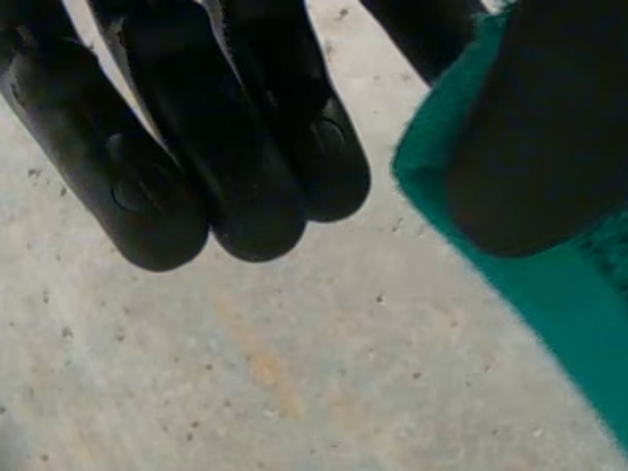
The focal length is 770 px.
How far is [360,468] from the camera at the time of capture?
1.750ft

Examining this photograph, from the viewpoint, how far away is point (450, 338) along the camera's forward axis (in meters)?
0.529

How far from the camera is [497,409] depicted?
1.665 ft

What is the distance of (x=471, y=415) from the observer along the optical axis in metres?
0.513

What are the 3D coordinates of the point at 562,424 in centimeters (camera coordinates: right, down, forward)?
(16.2, 12.3, 49.0)

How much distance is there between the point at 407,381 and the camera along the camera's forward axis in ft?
1.753

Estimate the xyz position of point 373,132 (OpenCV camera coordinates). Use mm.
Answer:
(46, -79, 595)

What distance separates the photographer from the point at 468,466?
19.94 inches

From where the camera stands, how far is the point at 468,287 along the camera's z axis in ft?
1.742

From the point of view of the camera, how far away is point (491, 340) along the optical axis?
517 mm

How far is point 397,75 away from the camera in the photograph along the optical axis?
59.5cm

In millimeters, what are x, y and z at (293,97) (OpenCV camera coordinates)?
(-3, -24, 133)
